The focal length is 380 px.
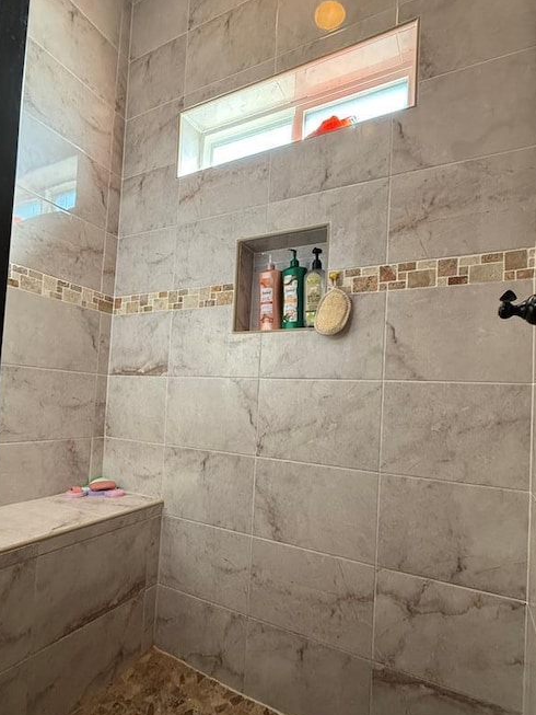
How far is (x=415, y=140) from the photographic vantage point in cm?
127

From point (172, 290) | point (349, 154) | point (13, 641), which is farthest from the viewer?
point (172, 290)

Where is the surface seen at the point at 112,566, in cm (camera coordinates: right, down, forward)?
(-58, 78, 136)

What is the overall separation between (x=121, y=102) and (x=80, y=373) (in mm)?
1317

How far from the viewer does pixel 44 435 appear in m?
1.56

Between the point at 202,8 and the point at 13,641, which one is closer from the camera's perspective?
the point at 13,641

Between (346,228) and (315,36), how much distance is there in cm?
75

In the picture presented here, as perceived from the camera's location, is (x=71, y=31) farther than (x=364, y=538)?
Yes

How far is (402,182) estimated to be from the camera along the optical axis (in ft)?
4.20

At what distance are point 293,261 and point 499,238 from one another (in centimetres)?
67

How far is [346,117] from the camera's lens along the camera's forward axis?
1.56 meters

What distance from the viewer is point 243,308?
5.18ft

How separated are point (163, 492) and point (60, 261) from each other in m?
1.07

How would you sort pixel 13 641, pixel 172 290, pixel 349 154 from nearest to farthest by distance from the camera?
pixel 13 641, pixel 349 154, pixel 172 290

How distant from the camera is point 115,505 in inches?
58.6

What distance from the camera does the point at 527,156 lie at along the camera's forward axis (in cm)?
112

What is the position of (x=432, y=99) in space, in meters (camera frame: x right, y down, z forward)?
(0.51, -0.79, 1.26)

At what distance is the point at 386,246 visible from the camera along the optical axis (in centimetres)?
128

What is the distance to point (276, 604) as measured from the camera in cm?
127

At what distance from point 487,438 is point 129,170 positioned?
1901 millimetres

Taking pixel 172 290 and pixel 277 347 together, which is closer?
pixel 277 347

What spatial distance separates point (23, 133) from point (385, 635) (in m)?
2.16

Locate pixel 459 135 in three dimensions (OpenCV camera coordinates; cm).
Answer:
(58, -66, 121)
